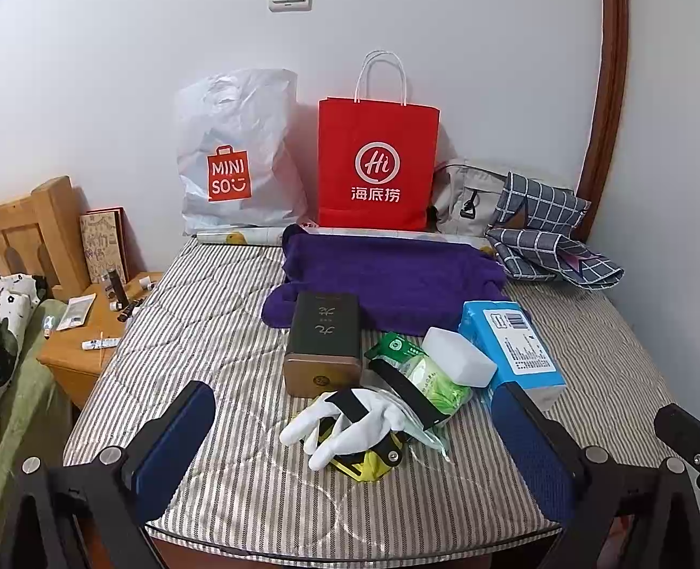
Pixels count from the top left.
Ranking the blue-and-white tissue pack @ (513, 351) and the wooden nightstand @ (90, 334) by distance from the camera, which comes out farther? The wooden nightstand
How far is the white glove @ (354, 429) from where the picture was taken? No need to be exact. Around 11 in
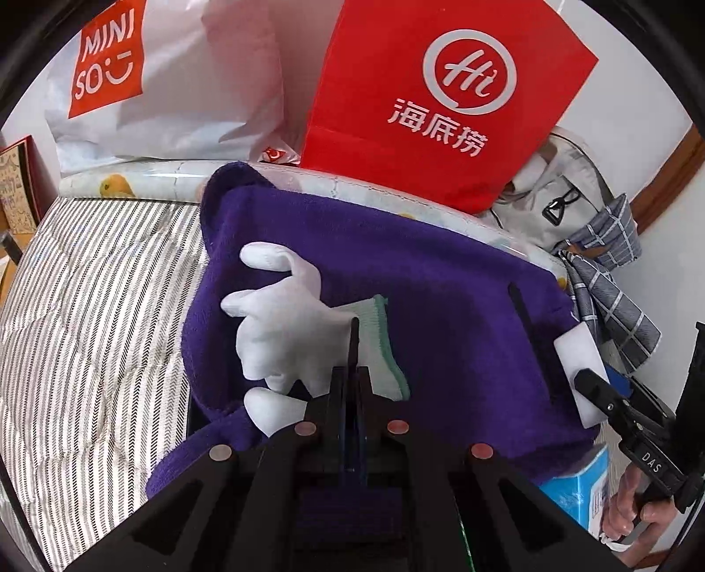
Ranking the spot at pixel (161, 248) and the spot at pixel (312, 332) by distance from the camera, which comes out farther? The spot at pixel (161, 248)
How far is the spot at pixel (509, 244) from where the picture was taken? No need to be exact. Around 9 in
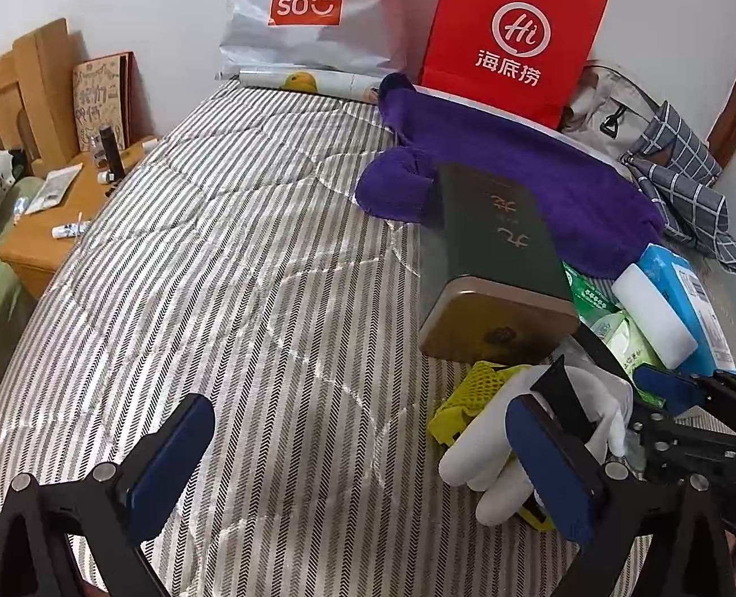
Ranking the white cotton glove @ (492, 448) and the grey-and-white striped cover @ (231, 267) by distance from the camera, which comes out farther? The grey-and-white striped cover
How far is the spot at pixel (371, 517) from where the picture was taken? No need to be exact. Around 6 in
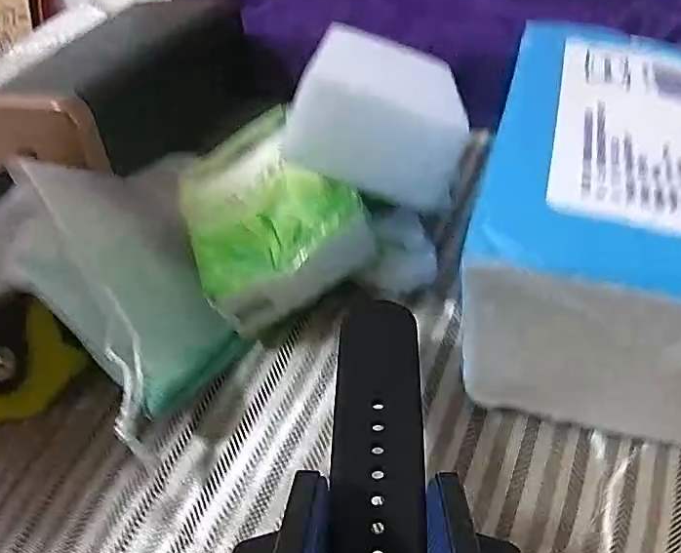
Ranking the black watch strap @ (378, 455) and the spot at pixel (140, 330) by distance from the camera, which comes out farther? The spot at pixel (140, 330)
How far is the spot at pixel (219, 253) from where the picture was taken? No need to be exact. Around 7 in
